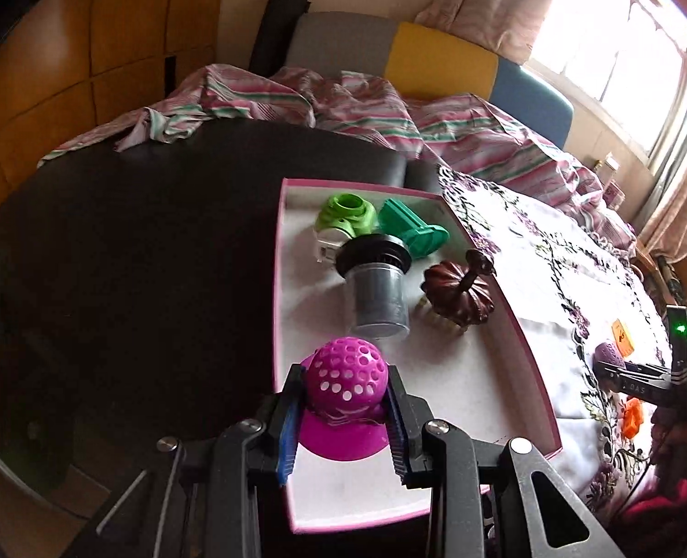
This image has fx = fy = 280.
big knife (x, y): can't see any big knife
estimated depth of the magenta perforated dome (m): 0.09
